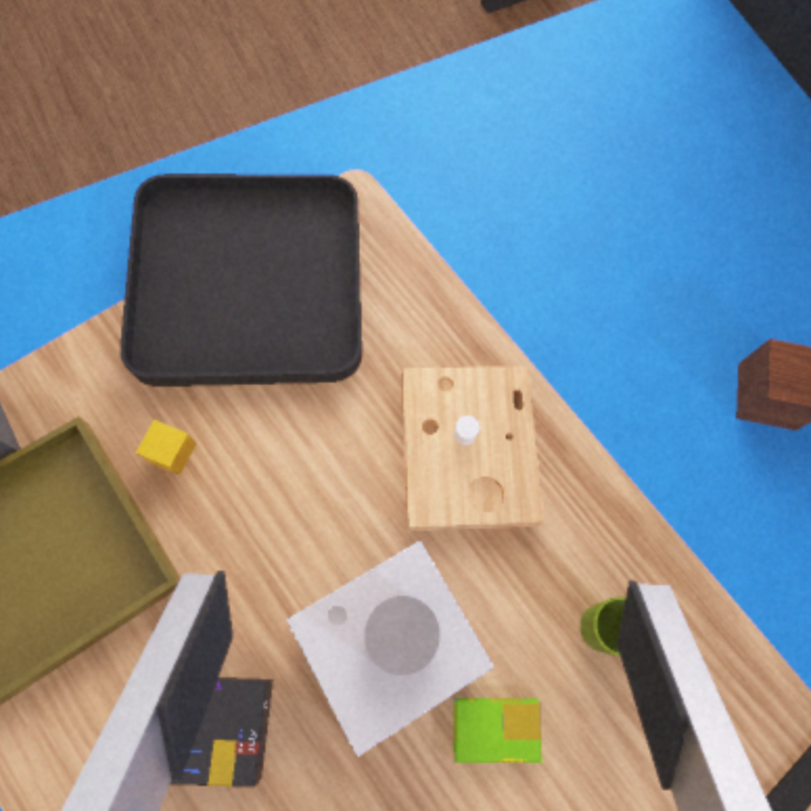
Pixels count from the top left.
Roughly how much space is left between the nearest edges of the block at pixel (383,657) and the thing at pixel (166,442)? 0.125 m
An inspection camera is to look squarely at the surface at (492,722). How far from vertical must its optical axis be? 0 degrees
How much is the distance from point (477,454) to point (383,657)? 0.159 m
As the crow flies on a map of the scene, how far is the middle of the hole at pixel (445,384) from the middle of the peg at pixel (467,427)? 0.037 m
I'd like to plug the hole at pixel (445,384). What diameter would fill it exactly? 0.011 m
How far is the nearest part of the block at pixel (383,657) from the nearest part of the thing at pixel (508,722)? 0.010 m
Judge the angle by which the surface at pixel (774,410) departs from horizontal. 89 degrees
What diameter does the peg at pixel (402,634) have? 0.038 m
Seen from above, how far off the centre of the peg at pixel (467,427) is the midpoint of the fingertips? 0.134 m
